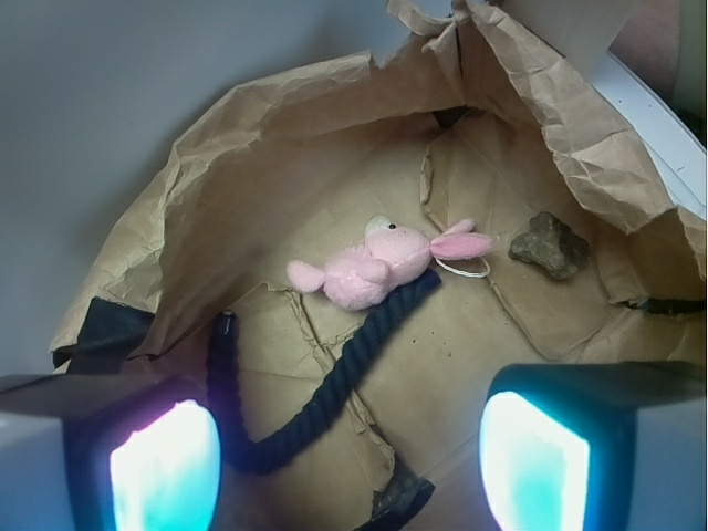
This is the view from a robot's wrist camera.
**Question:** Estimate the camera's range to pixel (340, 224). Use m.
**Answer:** 0.233 m

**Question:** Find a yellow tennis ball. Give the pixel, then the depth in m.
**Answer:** The camera can't see the yellow tennis ball from here.

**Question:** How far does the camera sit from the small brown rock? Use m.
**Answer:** 0.188 m

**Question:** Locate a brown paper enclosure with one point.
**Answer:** (278, 144)

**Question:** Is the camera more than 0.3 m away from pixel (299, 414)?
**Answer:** no

